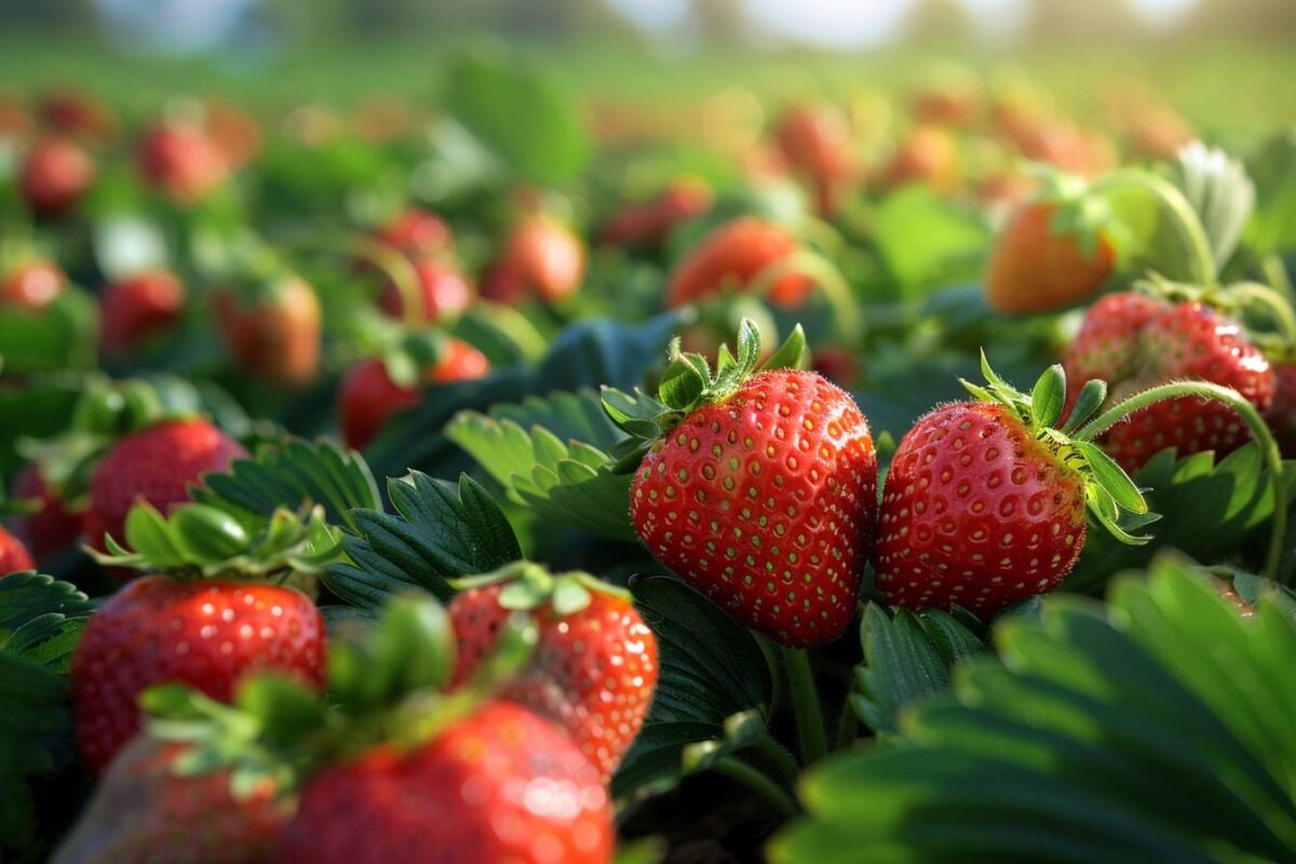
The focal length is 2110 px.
1. Find the distance between the strawberry near x=757, y=489 and the camera. Answer in a sentence.
The depth is 31.6 centimeters.
2. Is the breadth of the strawberry near x=757, y=489 smaller than 6 centimeters?
yes
3. Which is farther out, the green leaf near x=689, y=680 or the strawberry calyx near x=350, y=713? Answer in a sentence.
My answer is the green leaf.
4. What distance separates the strawberry stem near x=1251, y=422 from the camera? Answer in a sentence.
I'd estimate 32.9 centimeters.
5. Looking at this picture, how long is the strawberry calyx near x=350, y=713? Answer in a sentence.
I make the strawberry calyx near x=350, y=713 about 4.7 centimeters.
6. what depth is the unripe strawberry near x=566, y=655 at
Answer in a sentence.
Its depth is about 27.8 centimeters.
7. Kindly provide the distance between the strawberry calyx near x=350, y=713 and the strawberry stem near x=1251, y=422. Tell me briefly.
Best guess: 15.1 centimeters.
